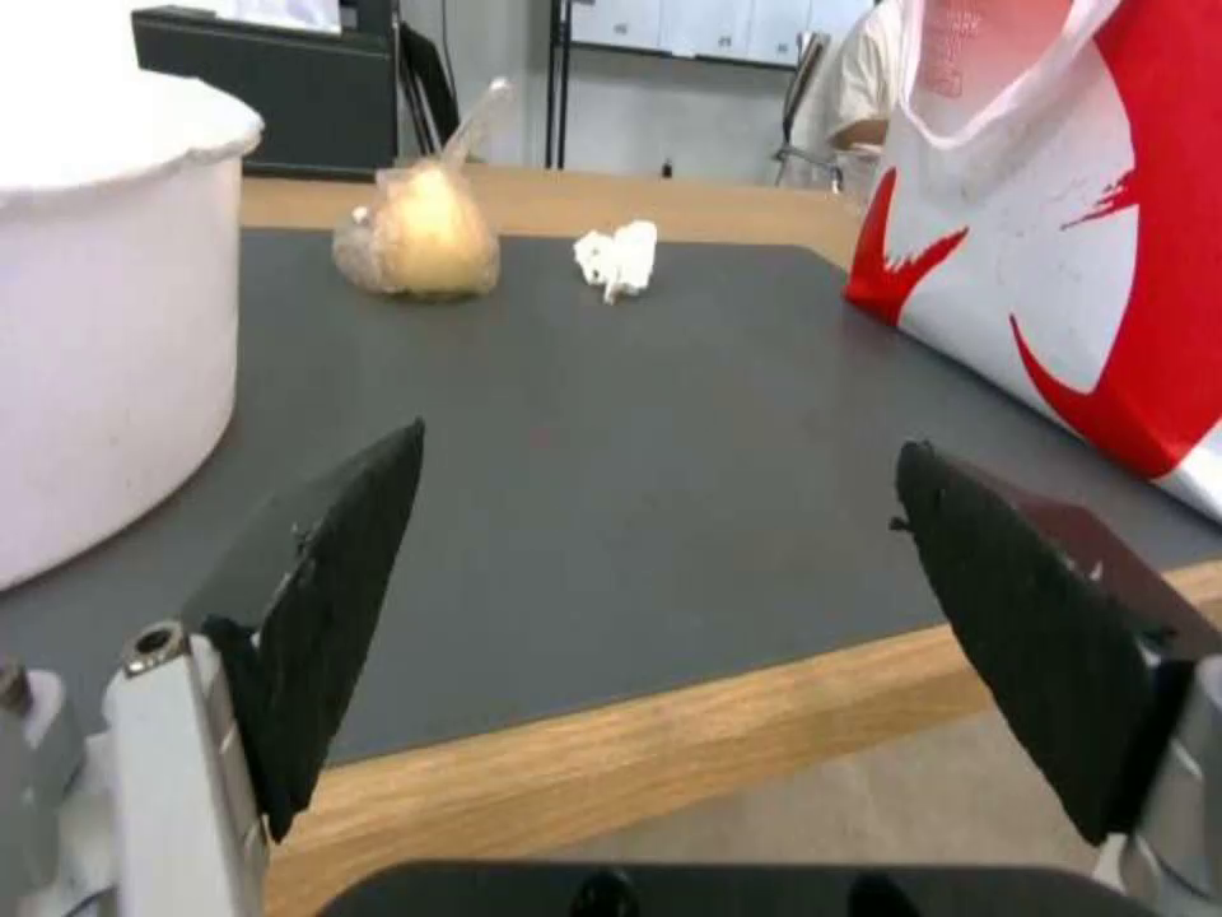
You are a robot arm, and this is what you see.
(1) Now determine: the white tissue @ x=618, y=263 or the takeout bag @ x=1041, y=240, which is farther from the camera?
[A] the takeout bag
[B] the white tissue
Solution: [B] the white tissue
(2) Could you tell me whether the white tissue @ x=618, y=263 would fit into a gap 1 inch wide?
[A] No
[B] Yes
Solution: [A] No
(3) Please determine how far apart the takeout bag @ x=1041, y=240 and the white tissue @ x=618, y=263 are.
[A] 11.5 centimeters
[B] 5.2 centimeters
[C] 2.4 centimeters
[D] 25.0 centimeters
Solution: [D] 25.0 centimeters
